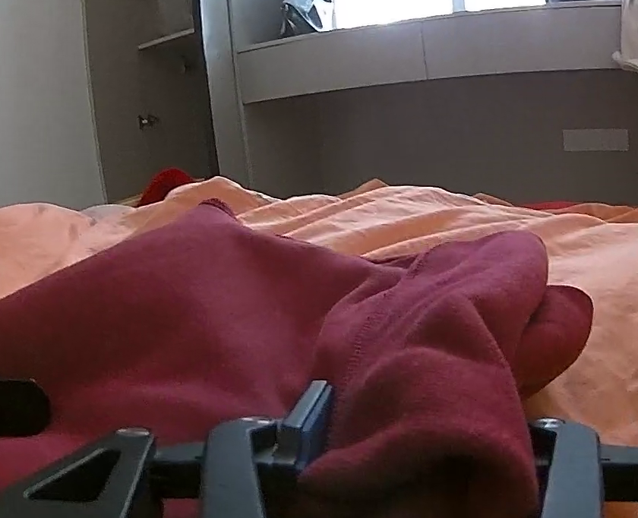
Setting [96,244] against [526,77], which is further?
[526,77]

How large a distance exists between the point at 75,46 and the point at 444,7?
1559 millimetres

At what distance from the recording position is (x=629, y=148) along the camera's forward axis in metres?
1.93

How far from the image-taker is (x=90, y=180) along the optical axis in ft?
6.88

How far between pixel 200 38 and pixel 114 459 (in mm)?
1911

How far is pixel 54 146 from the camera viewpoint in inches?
76.51

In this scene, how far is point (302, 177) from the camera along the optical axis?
2.40 metres

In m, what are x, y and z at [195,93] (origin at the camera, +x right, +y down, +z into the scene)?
(-0.590, -0.762, 2.515)

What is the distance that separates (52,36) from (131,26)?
0.40 metres

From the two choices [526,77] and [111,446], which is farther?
[526,77]

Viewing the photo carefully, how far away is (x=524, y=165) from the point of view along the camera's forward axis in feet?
7.07

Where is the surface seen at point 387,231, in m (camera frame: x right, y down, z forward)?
(0.065, -0.027, 0.536)

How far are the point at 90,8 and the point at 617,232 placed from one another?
2191mm

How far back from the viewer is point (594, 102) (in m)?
1.94

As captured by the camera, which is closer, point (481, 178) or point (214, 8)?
point (214, 8)

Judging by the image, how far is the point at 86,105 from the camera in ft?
6.74

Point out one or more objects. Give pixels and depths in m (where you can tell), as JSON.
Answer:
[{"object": "open wardrobe", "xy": [144, 25], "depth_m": 2.237}, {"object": "window bench", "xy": [472, 55]}]

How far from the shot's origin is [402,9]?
2335 millimetres
